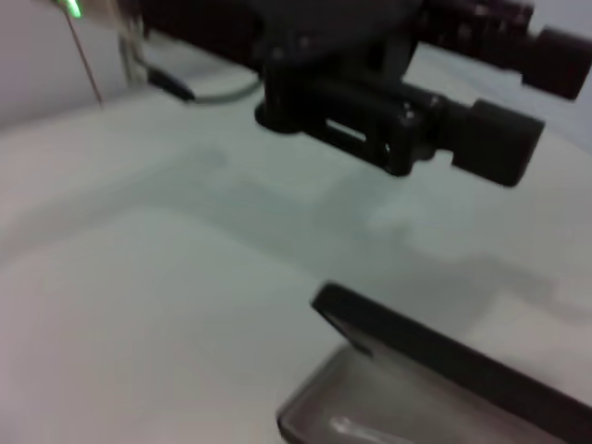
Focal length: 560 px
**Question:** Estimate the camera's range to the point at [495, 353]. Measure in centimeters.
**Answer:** ~31.7 centimeters.

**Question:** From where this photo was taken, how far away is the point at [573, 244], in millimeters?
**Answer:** ~378 millimeters.

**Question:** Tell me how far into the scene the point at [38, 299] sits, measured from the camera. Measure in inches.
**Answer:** ~15.4 inches.

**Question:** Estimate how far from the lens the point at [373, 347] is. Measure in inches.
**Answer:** ~10.4 inches.

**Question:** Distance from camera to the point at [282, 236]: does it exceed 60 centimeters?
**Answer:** No.

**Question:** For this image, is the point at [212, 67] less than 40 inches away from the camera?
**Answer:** Yes.

